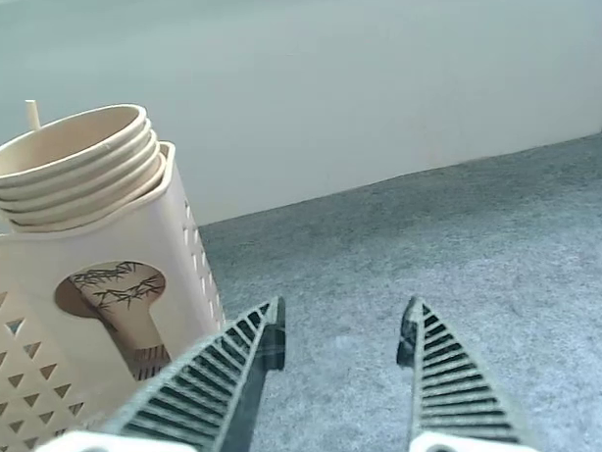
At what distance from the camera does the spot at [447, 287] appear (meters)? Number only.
0.340

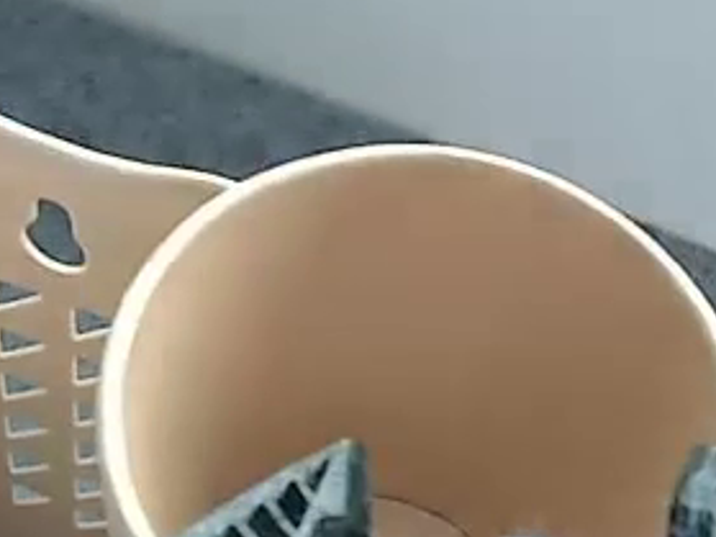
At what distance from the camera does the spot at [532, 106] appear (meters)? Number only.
0.400

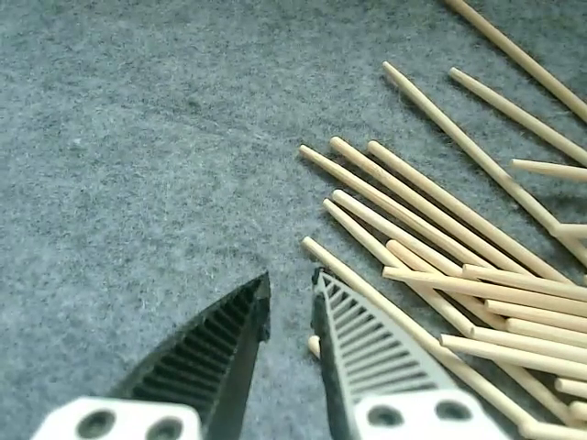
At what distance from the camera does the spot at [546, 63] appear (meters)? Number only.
0.206

